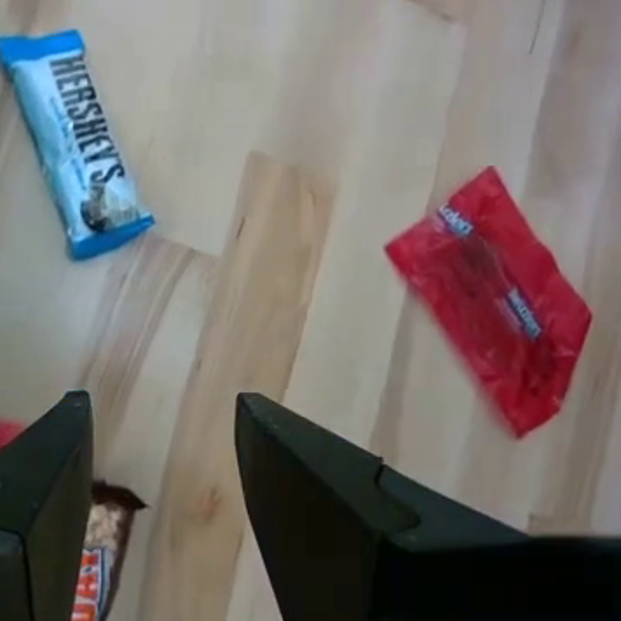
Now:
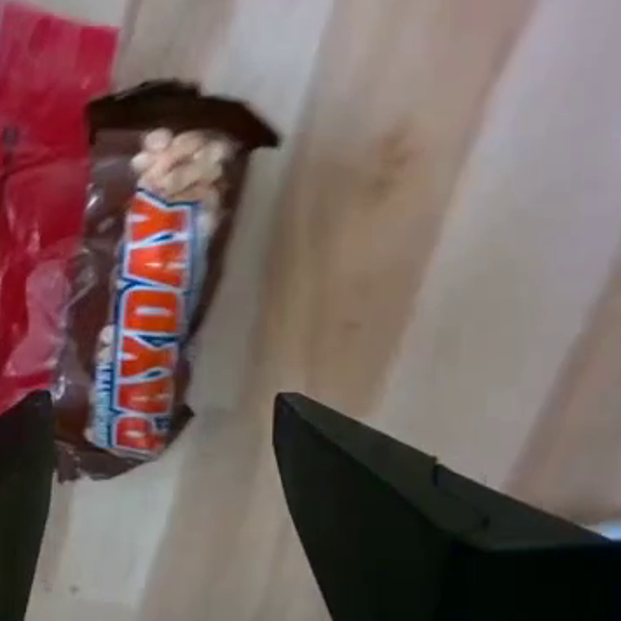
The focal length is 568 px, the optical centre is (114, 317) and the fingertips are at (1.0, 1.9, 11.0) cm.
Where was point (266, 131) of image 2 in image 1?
[139, 502]
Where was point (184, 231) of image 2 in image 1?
[97, 565]
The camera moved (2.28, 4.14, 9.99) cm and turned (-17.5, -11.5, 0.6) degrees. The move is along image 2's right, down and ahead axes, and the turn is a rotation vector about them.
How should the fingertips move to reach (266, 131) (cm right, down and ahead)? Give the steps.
In image 1: (139, 502)
Lens distortion: small
With the camera's turn undone = (139, 502) rotated by (17.5, 11.5, -0.6) degrees = (253, 324)
Shift in y = 324 - 131 = 193 px
Pixels from centre = 324 - 317 = 7 px
Depth = (focal length * move down - pixels from centre * move ahead) / shift = (568 * 4.14 - 7 * 9.99) / 193 = (2351.52 - 69.93) / 193 = 2281.59 / 193 = 11.8 cm
Right of the camera = (x - centre x) * depth / focal length = (266 - 114) * 11.8 / 568 = 3.2 cm
Down from the camera = (y - centre y) * depth / focal length = (131 - 317) * 11.8 / 568 = -3.9 cm
Offset = (right, down, depth) - fingertips = (3.2, -3.9, 11.8) - (1.0, 1.9, 11.0) = (2.2, -5.8, 0.8) cm
If I closed now, would that point be between the fingertips? no
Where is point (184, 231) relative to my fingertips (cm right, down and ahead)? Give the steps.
In image 1: (97, 565)
Lens distortion: small
With the camera's turn undone = (97, 565) rotated by (17.5, 11.5, -0.6) degrees = (211, 379)
Shift in y = 379 - 231 = 148 px
Pixels from centre = 379 - 317 = 62 px
Depth = (focal length * move down - pixels from centre * move ahead) / shift = (568 * 4.14 - 62 * 9.99) / 148 = (2351.52 - 619.38) / 148 = 1732.14 / 148 = 11.7 cm
Right of the camera = (x - centre x) * depth / focal length = (184 - 114) * 11.7 / 568 = 1.4 cm
Down from the camera = (y - centre y) * depth / focal length = (231 - 317) * 11.7 / 568 = -1.8 cm
Offset = (right, down, depth) - fingertips = (1.4, -1.8, 11.7) - (1.0, 1.9, 11.0) = (0.4, -3.7, 0.7) cm
If I closed now, would that point be between the fingertips? no
